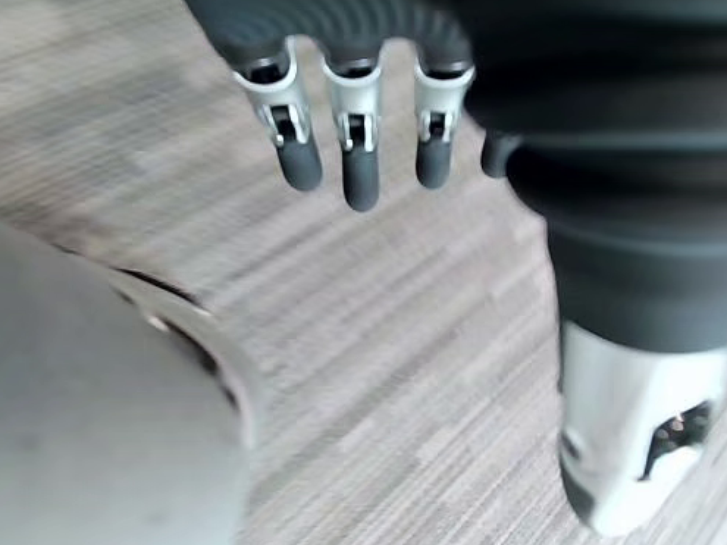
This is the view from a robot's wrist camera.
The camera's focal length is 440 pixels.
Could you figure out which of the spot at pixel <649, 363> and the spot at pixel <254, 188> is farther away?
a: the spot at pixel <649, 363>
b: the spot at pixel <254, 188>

b

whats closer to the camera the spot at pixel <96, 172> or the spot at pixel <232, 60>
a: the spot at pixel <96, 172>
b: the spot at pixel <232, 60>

b

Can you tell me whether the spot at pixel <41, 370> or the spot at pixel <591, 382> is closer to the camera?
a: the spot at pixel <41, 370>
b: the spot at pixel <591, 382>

b

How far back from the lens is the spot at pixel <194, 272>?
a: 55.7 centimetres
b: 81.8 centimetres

a

